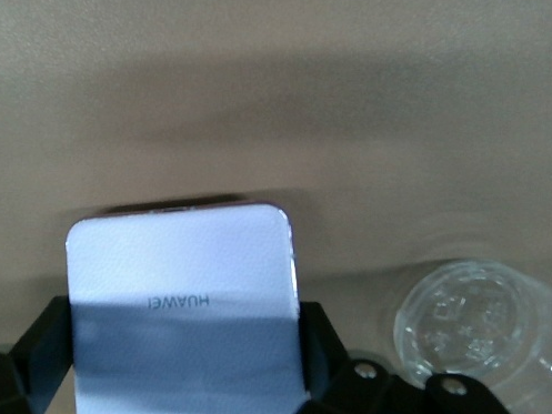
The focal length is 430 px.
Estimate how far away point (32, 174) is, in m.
0.157
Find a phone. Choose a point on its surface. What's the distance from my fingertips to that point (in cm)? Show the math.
Where the fingertips would meet: pixel (192, 314), depth ≈ 16.4 cm
Phone: pixel (184, 300), depth ≈ 13.9 cm
Forward = object depth − fingertip depth = 13.9 − 16.4 = -2.5 cm
Right of the fingertips ≈ -0.1 cm
Down from the fingertips ≈ -1.4 cm
Distance = √(forward² + right² + down²) = √((-2.5)² + (-0.1)² + (-1.4)²) = 2.9 cm
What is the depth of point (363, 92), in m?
0.159
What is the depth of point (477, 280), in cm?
17.7
